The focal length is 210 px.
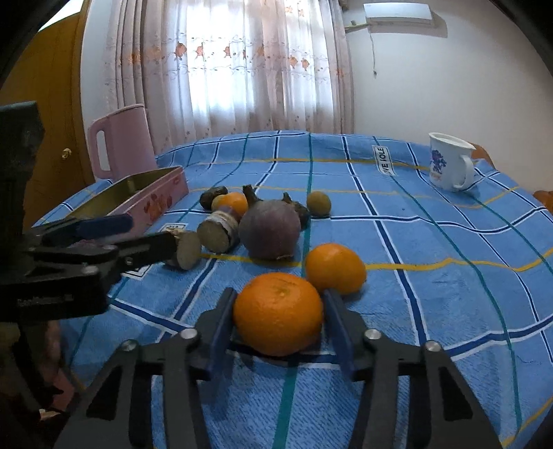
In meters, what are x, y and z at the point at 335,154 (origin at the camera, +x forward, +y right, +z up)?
(0.410, 0.118, 0.173)

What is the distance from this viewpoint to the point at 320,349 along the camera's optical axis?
103mm

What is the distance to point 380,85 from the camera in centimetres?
175.3

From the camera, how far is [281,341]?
88mm

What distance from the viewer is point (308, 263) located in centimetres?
13.5

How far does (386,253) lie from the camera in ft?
0.535

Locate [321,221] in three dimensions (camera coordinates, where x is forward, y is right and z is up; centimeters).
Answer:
(21.8, 4.5, 1.7)

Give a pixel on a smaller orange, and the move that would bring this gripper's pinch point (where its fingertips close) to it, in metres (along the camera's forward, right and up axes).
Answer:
[335,267], offset (-0.006, 0.033, 0.018)

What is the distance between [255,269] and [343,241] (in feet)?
0.270

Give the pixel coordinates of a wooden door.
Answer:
(52, 114)

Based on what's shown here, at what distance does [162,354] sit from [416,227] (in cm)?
23.6

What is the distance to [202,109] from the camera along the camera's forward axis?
3.462 feet

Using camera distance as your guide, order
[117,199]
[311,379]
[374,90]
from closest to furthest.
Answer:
[311,379], [117,199], [374,90]

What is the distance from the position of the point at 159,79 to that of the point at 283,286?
1.266 metres

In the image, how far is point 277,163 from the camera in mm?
428

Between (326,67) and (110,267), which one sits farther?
(326,67)

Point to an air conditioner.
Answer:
(397, 15)

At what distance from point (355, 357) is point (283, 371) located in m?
0.046

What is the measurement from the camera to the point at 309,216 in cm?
23.1

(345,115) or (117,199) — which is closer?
(117,199)
